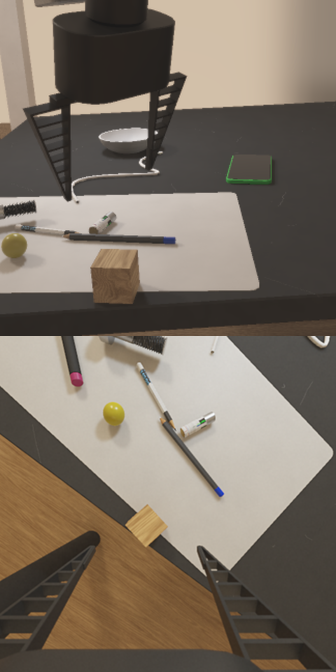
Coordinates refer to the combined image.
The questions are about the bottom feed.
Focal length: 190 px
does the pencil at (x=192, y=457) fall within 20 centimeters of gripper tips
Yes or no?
yes

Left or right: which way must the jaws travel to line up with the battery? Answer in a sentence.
The answer is right.

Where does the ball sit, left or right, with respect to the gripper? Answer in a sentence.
I'd say left.

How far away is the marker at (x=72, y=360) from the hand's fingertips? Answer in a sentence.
The gap is 25.9 centimeters.

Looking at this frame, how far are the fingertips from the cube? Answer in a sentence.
I'd put it at 7.9 centimeters.

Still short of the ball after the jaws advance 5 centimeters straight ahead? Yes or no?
yes

